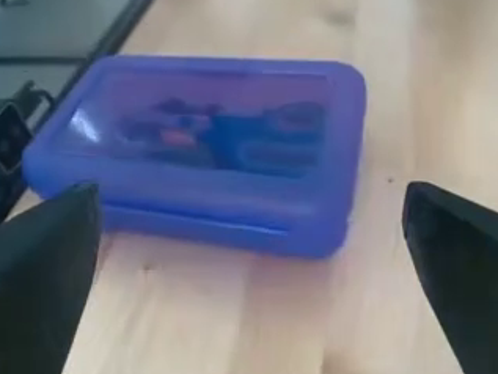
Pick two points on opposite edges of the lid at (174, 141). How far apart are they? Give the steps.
Real size ≈ 21.2 cm
Endpoints: (37, 137), (359, 147)
Size in pixels = sqrt((359 - 37)^2 + (147 - 137)^2) = 322 px
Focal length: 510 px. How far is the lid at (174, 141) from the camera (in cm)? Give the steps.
Distance = focal length * real size / size in pixels = 510 * 21.2 / 322 = 33.6 cm
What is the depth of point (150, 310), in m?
0.283
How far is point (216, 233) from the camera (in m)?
0.298
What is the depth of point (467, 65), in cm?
40.5
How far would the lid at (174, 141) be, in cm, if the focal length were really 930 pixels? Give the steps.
Distance = focal length * real size / size in pixels = 930 * 21.2 / 322 = 61.2 cm
